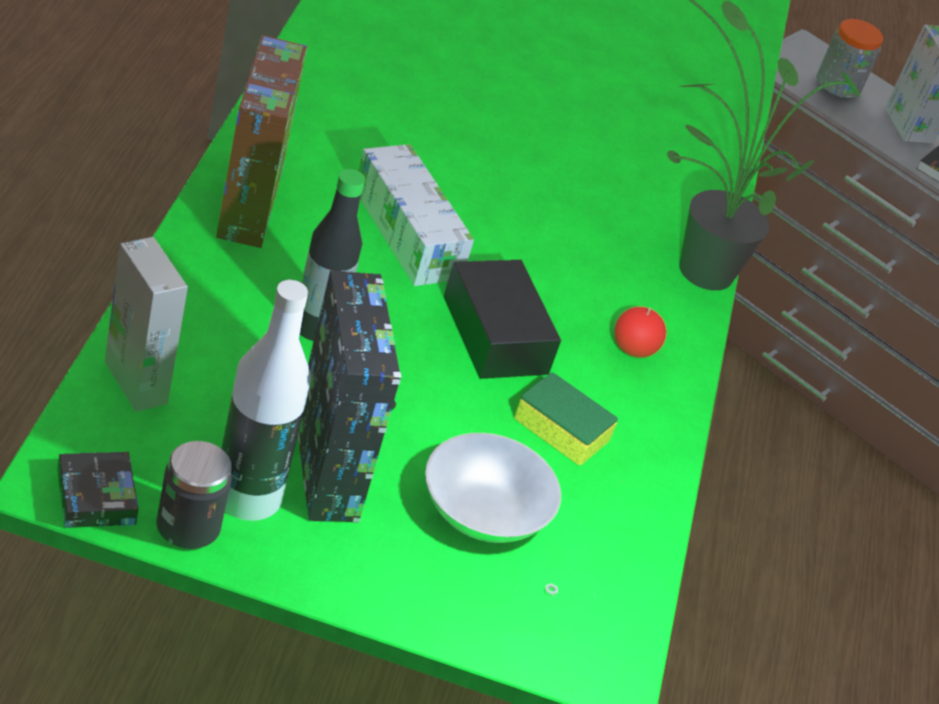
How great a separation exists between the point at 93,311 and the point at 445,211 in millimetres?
1083

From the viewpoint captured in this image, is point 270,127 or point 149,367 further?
point 270,127

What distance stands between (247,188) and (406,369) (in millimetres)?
301

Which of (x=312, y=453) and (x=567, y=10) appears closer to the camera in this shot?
(x=312, y=453)

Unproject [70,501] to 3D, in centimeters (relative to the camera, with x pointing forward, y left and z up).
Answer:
(186.1, 41.5, -15.6)

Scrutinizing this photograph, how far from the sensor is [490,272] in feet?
7.35

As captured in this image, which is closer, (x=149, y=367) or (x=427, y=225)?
(x=149, y=367)

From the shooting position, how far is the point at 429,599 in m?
1.91

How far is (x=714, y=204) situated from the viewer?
7.849 ft

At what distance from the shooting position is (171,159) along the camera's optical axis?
3.53m

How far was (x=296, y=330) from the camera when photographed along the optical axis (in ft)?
5.86

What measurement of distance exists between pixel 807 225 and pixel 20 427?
143.8 cm

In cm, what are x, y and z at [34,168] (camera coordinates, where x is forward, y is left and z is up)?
(341.7, 83.0, 35.1)

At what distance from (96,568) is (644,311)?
101.5 centimetres

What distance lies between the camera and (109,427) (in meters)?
1.99

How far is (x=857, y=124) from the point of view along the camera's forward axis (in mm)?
3167

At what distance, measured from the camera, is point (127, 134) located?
140.08 inches

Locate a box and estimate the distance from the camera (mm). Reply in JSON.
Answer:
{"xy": [260, 140], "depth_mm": 2156}
